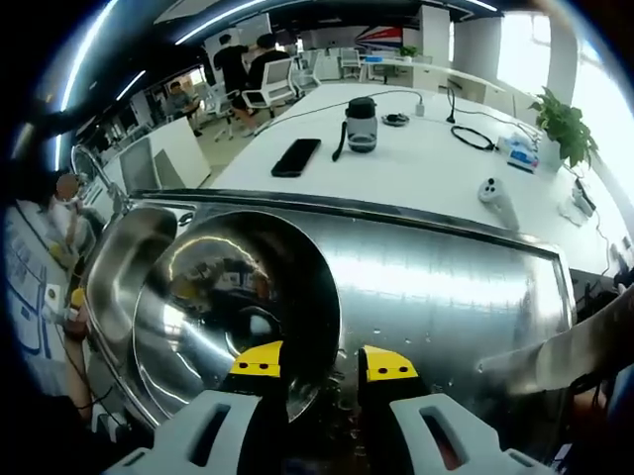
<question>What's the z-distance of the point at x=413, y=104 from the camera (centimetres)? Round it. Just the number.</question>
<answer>70</answer>
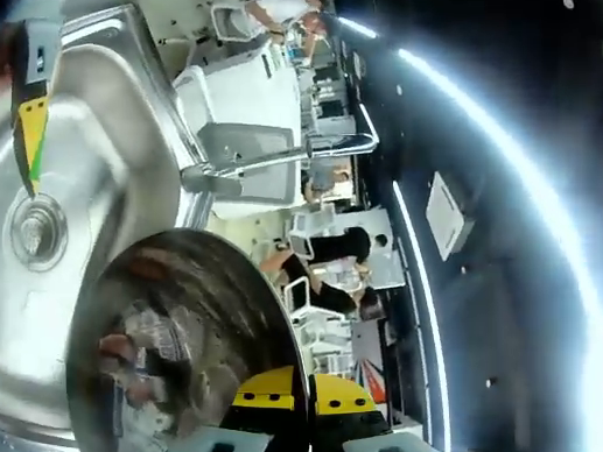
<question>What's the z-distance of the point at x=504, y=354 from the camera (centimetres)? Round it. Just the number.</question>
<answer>176</answer>
